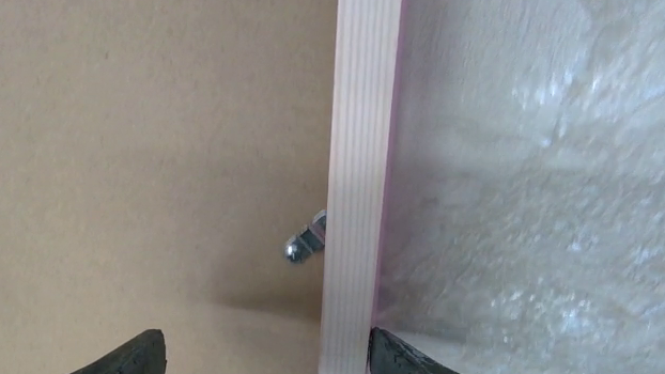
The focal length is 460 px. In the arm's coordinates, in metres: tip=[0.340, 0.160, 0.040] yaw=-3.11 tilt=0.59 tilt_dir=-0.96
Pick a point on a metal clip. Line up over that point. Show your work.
Metal clip: pixel (304, 239)
Spot straight below the gripper: (283, 308)
Error right in the picture ≈ 0.008 m
Error up in the picture ≈ 0.027 m
Picture right, in the arm's axes = (cos(yaw), sin(yaw)) = (cos(-3.11), sin(-3.11)) = (-1.000, -0.032)
Picture up, in the arm's axes = (-sin(yaw), cos(yaw)) = (0.032, -1.000)
Move = error right * picture right + error up * picture up = 0.008 * (-1.000, -0.032) + 0.027 * (0.032, -1.000) = (-0.007, -0.027) m
Target = tip + move = (0.340, 0.160) + (-0.007, -0.027) = (0.333, 0.133) m
Distance to move = sqrt((-0.007)^2 + (-0.027)^2) = 0.028 m
Lined up before moving (within 0.02 m)? 0.028 >= 0.02, so no
